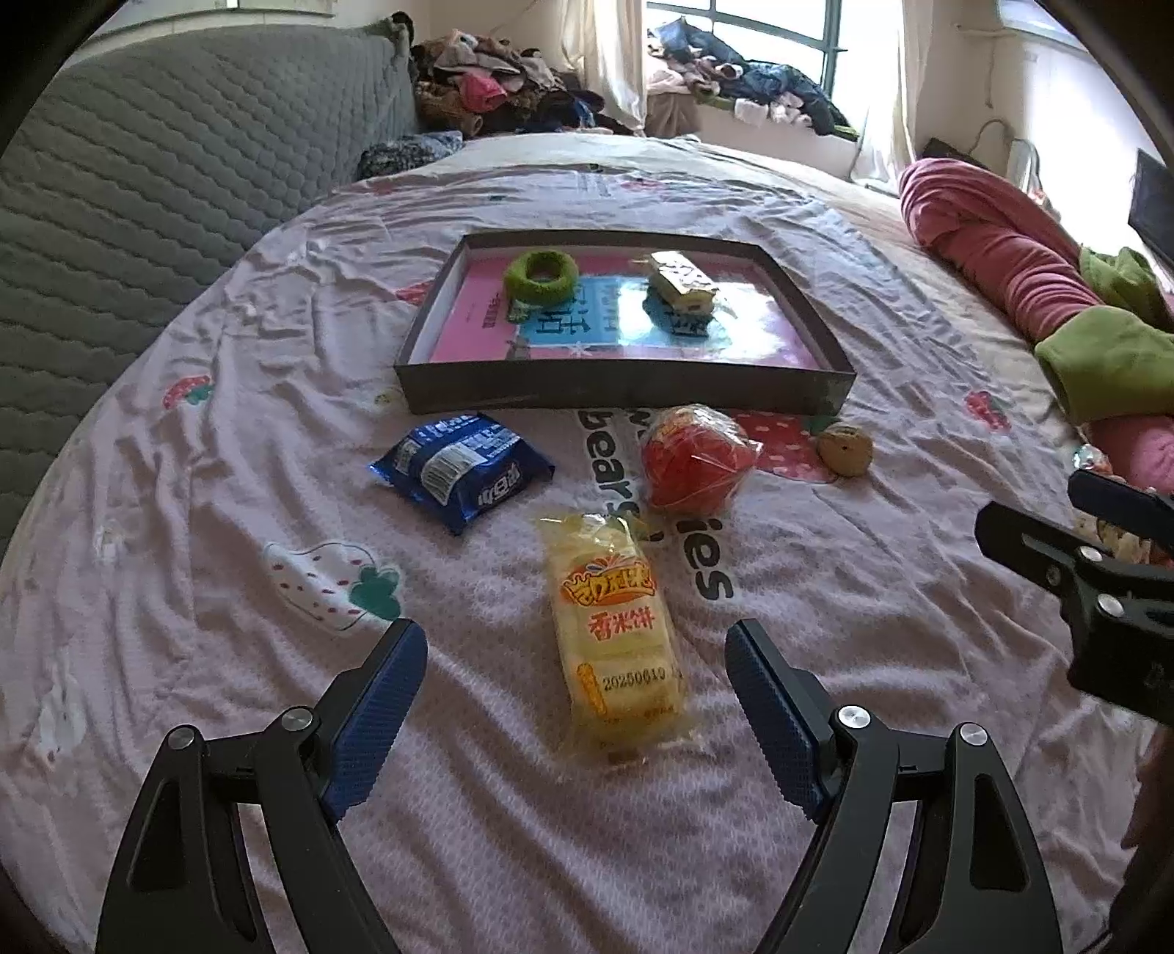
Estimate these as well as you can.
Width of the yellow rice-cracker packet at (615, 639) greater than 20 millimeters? Yes
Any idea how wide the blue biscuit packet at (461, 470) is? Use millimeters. 65
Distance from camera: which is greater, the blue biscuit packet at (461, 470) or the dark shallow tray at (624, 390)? dark shallow tray
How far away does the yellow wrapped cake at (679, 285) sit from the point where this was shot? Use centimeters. 32.4
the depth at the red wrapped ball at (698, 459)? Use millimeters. 184
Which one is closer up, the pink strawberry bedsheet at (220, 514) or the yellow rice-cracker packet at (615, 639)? yellow rice-cracker packet
